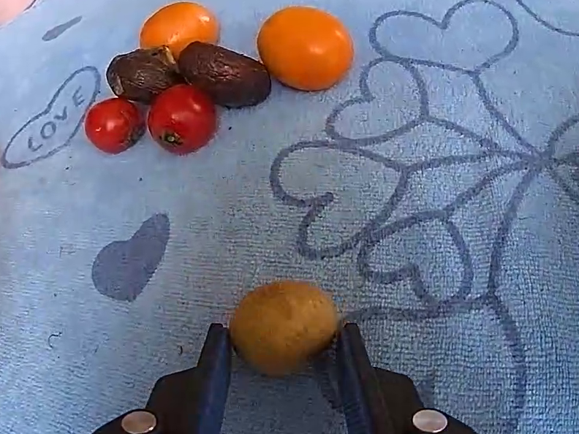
<question>Which is the more compact object in reality, the orange @ (306, 49) or the small yellow-brown fruit @ (282, 322)?
(A) the orange (B) the small yellow-brown fruit</question>
<answer>(B)</answer>
<question>If the robot picked up the small yellow-brown fruit @ (282, 322) and carried it to the orange @ (306, 49), would that object end up farther from the camera or closer to it than where it started?
(A) farther (B) closer</question>
<answer>(A)</answer>
<question>The orange @ (306, 49) is the goal: which vertical direction on screen gets the small yellow-brown fruit @ (282, 322) there?
(A) up (B) down</question>
<answer>(A)</answer>
